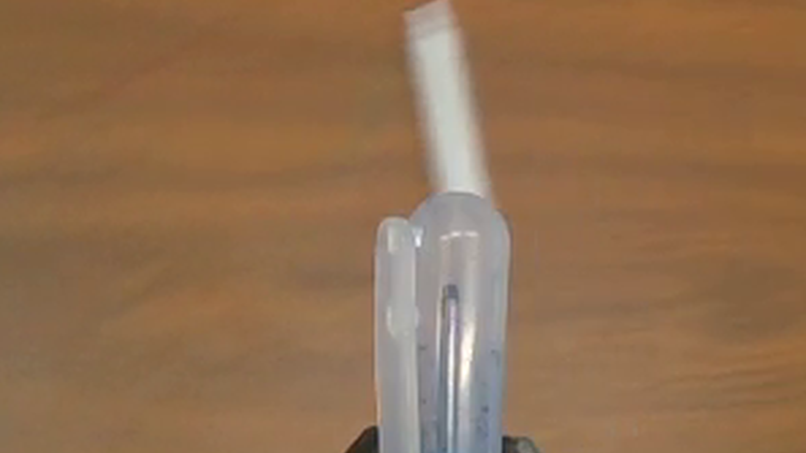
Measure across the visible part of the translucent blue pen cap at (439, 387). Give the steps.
Actual span ≈ 1.4 cm
Endpoints: (378, 387), (503, 387)
Span in the image = 503 - 378 = 125 px
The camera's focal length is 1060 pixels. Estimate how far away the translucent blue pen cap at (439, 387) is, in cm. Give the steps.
Depth = focal length · actual span / span in the image = 1060 · 1.4 / 125 = 11.9 cm
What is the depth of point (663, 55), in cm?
39.2
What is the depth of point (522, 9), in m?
0.376
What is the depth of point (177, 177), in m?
0.323
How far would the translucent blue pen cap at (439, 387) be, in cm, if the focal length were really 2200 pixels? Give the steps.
Depth = focal length · actual span / span in the image = 2200 · 1.4 / 125 = 24.6 cm
